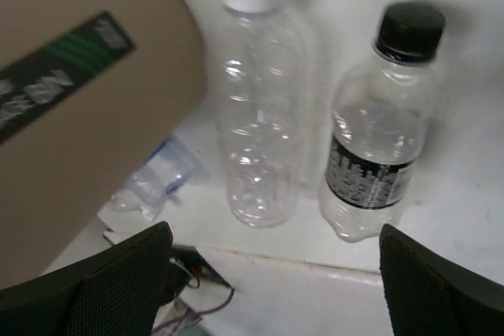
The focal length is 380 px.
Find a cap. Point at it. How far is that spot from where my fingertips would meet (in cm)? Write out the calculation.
Where the fingertips would meet: at (274, 231), depth ≈ 14.9 cm
Cap: at (412, 25), depth ≈ 16.6 cm
Forward = object depth − fingertip depth = 16.6 − 14.9 = 1.7 cm
Right of the fingertips ≈ 6.0 cm
Down from the fingertips ≈ -8.8 cm
Total distance = √(forward² + right² + down²) = √(1.7² + 6.0² + (-8.8)²) = 10.8 cm
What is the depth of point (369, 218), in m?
0.24
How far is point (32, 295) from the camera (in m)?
0.08
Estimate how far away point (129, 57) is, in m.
0.24
